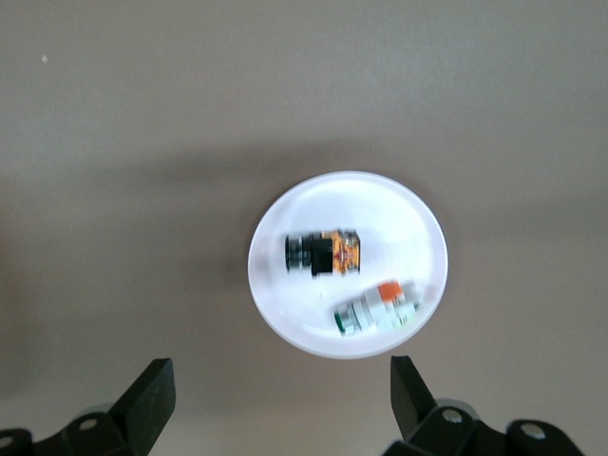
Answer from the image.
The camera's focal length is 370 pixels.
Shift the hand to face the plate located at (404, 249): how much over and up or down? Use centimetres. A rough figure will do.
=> Right by 11 centimetres / up by 2 centimetres.
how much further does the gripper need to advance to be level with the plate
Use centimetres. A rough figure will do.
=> 19 centimetres.
